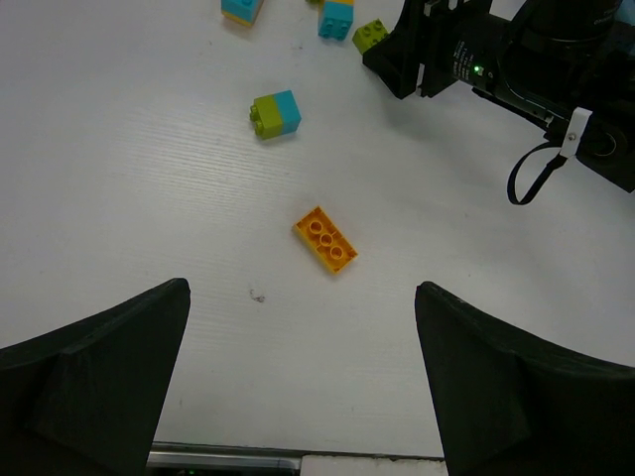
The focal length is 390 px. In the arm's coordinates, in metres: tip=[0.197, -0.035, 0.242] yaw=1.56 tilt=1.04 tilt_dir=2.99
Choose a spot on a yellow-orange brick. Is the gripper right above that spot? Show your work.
Yellow-orange brick: pixel (325, 239)
Spot straight below the gripper: (253, 295)
Gap right in the picture: about 0.069 m
Gap up in the picture: about 0.056 m
Picture right, in the arm's axes = (cos(yaw), sin(yaw)) = (cos(1.56), sin(1.56)) = (0.011, 1.000)
Picture up, in the arm's axes = (-sin(yaw), cos(yaw)) = (-1.000, 0.011)
Move = gap right * picture right + gap up * picture up = 0.069 * (0.011, 1.000) + 0.056 * (-1.000, 0.011) = (-0.055, 0.070) m
Goal = tip + move = (0.197, -0.035) + (-0.055, 0.070) = (0.142, 0.035) m
Length of the move = sqrt((-0.055)^2 + 0.070^2) = 0.089 m
Lined up (within 0.02 m)? 0.089 >= 0.02, so no
